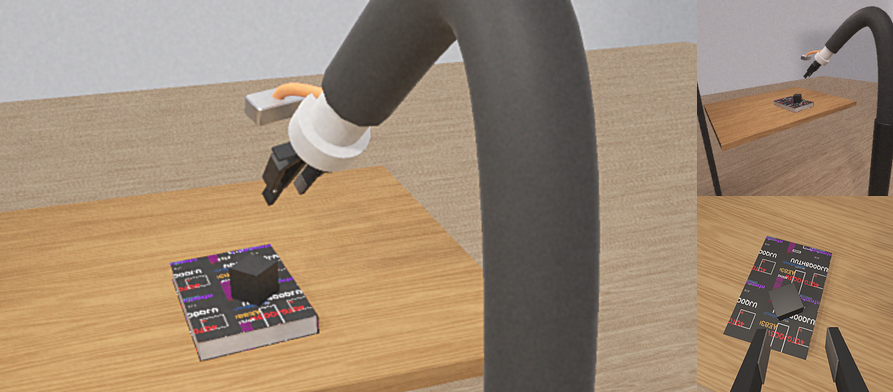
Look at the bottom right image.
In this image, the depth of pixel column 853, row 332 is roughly 27.8 centimetres.
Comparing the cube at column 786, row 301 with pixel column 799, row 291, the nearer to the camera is the cube at column 786, row 301.
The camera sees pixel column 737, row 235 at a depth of 34.9 centimetres.
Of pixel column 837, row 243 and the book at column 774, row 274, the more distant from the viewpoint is pixel column 837, row 243.
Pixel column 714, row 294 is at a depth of 30.1 centimetres.
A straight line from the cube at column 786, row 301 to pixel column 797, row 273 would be 8.9 centimetres long.
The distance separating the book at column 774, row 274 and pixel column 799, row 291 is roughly 6.3 centimetres.
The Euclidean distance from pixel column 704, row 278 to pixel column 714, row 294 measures 4.6 centimetres.
